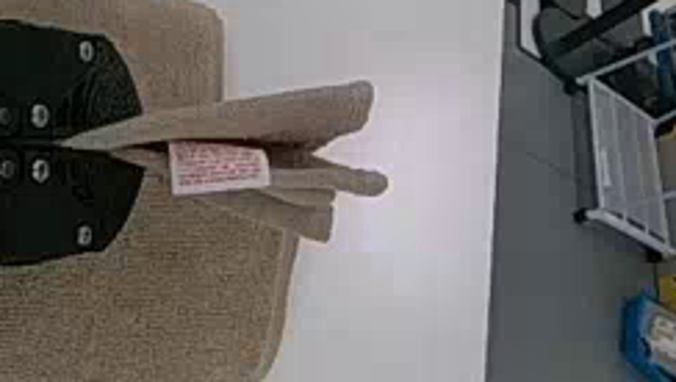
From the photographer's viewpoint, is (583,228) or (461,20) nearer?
(461,20)

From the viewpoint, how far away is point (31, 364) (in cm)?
25.7

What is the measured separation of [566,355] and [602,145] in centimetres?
73.4

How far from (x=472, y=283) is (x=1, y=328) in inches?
11.97

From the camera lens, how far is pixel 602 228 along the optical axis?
2.010 meters

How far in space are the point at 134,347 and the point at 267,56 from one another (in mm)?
207

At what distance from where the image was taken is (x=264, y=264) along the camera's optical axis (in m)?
0.331

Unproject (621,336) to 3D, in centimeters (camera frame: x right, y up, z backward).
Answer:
(88.2, -44.9, -188.9)

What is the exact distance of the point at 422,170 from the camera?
452mm

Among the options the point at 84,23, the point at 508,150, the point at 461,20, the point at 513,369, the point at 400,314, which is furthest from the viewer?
the point at 508,150

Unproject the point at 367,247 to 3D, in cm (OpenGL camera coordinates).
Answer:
(1.9, -3.7, -40.2)

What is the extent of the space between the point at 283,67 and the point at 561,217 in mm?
1679

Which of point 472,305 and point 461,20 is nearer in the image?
point 472,305

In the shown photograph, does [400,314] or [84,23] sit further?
[400,314]

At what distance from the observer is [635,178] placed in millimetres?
2078

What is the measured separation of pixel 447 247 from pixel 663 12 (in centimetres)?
265.9

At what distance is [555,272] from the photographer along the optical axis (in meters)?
1.800

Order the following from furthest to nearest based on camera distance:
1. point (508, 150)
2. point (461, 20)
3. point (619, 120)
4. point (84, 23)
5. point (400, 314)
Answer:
point (619, 120) → point (508, 150) → point (461, 20) → point (400, 314) → point (84, 23)

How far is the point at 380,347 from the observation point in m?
0.385

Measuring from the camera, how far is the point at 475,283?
1.461ft

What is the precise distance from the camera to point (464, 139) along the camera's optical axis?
0.488m

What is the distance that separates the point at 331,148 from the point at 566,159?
1.790m

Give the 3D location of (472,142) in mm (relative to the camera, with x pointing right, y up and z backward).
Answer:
(111, 40, -493)
